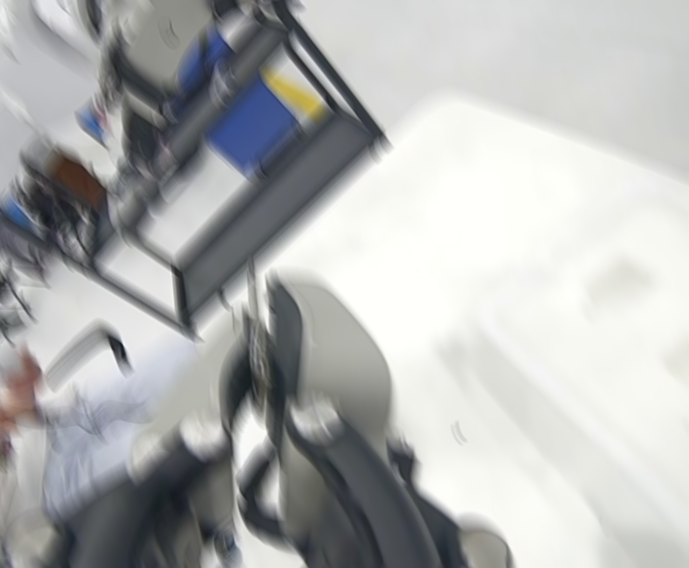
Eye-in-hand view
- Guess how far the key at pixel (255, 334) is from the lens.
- 4.6 inches
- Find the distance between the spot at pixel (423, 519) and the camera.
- 3.0 inches
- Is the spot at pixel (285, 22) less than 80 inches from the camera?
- Yep
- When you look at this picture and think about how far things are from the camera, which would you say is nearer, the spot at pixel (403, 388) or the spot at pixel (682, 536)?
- The spot at pixel (682, 536)
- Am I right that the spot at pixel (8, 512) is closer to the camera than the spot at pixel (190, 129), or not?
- Yep
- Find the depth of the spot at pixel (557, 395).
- 15.3 inches
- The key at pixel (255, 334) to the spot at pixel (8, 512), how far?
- 40.0 inches
